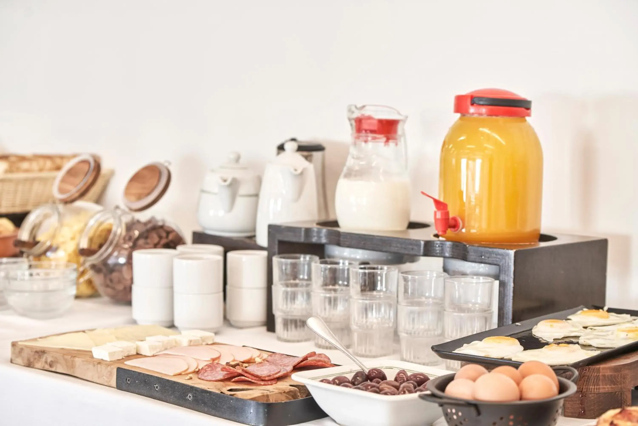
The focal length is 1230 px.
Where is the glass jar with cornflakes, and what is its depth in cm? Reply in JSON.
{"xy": [64, 220], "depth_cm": 265.3}
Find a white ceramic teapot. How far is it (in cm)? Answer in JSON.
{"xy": [286, 191], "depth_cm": 232.9}
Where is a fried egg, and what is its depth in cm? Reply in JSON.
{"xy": [554, 354], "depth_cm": 170.3}
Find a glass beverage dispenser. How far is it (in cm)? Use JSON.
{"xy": [490, 172], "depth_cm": 199.4}
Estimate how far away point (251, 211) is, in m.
2.48
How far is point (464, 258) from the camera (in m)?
1.98
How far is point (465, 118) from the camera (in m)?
2.05
